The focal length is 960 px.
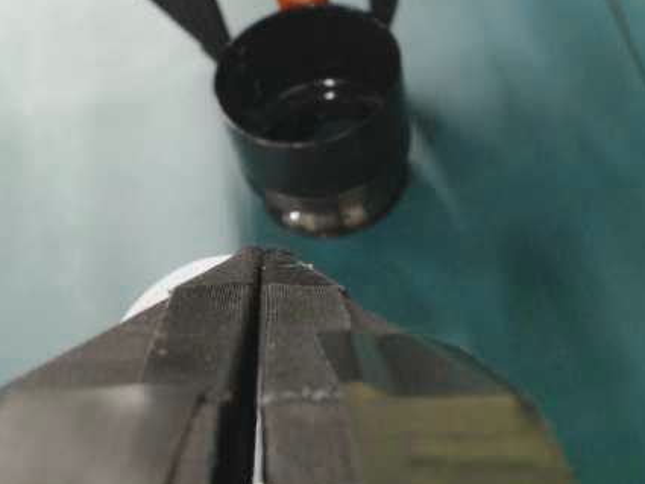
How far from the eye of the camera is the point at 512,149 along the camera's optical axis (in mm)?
400

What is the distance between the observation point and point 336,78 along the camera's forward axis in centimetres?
40.2

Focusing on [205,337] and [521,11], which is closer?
[205,337]

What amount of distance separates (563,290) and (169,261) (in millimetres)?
159

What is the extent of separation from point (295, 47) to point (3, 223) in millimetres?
153

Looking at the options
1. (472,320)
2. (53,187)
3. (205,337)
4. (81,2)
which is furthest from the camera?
(81,2)

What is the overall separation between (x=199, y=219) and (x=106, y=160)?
61 millimetres

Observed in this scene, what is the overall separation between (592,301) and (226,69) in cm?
16.4

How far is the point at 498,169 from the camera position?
0.40 m

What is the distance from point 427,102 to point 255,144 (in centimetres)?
10.6

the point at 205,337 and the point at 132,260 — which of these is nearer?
the point at 205,337

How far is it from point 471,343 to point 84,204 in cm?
18.3

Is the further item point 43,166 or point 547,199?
point 43,166

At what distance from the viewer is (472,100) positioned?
0.42m

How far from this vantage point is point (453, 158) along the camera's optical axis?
1.320 feet

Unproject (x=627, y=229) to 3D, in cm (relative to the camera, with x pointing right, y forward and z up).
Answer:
(11.8, 36.9, 0.5)

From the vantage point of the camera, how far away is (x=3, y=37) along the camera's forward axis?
19.55 inches

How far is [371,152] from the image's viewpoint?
1.156 ft

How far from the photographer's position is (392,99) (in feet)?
1.12

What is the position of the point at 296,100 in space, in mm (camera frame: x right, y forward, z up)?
(-11, 409, 60)

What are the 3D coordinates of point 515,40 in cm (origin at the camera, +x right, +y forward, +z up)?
(8.7, 43.5, 9.2)

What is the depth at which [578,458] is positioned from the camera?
32.1 cm

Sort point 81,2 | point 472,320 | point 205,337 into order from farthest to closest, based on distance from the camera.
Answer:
point 81,2 > point 472,320 > point 205,337
